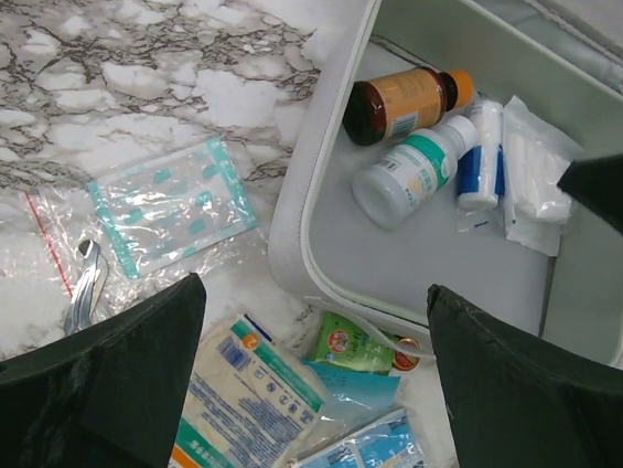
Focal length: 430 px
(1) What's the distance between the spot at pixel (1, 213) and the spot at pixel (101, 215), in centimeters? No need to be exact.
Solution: Close to 5 cm.
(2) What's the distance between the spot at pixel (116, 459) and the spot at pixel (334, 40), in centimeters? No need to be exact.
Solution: Close to 33 cm.
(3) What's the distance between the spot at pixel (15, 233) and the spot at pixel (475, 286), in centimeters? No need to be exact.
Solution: Close to 32 cm.
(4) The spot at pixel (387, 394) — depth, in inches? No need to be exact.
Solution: Somewhere near 12 in.
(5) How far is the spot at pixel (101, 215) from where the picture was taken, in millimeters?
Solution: Its depth is about 273 mm.
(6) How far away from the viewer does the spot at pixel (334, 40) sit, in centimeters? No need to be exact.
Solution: Somewhere near 34 cm.
